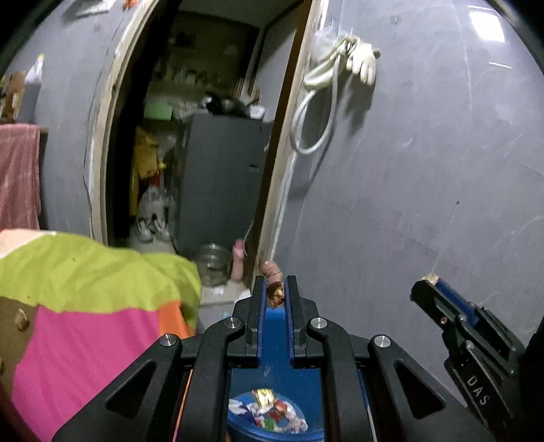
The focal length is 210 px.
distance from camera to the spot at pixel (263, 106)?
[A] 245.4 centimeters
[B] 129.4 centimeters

[B]

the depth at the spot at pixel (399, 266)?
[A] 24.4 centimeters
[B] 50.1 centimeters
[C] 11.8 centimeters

[B]

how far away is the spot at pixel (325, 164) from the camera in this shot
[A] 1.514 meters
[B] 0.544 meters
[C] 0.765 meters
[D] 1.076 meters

[C]

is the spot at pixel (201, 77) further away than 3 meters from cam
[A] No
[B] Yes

[A]

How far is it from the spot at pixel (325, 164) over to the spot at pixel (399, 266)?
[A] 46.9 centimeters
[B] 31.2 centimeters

[A]

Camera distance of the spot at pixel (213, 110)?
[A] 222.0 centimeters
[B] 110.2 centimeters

[B]

